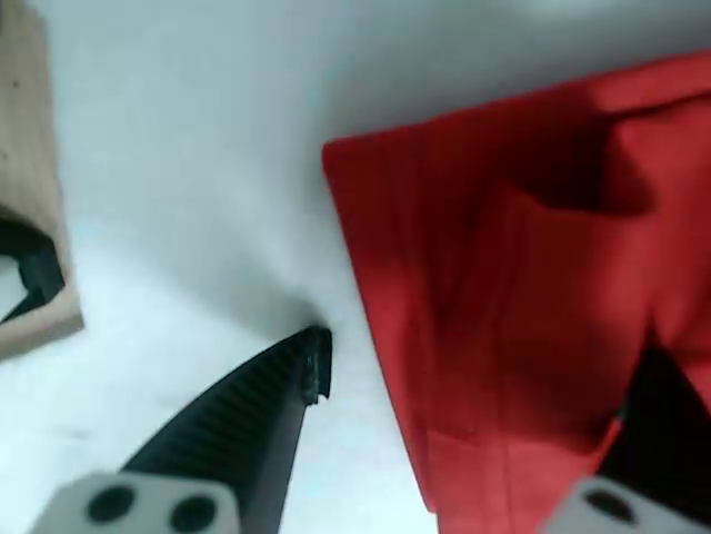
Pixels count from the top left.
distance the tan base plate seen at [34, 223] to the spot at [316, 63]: 7.1 centimetres
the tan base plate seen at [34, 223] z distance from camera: 11.1 centimetres
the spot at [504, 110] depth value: 10.4 centimetres
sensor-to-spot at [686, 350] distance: 12.4 centimetres
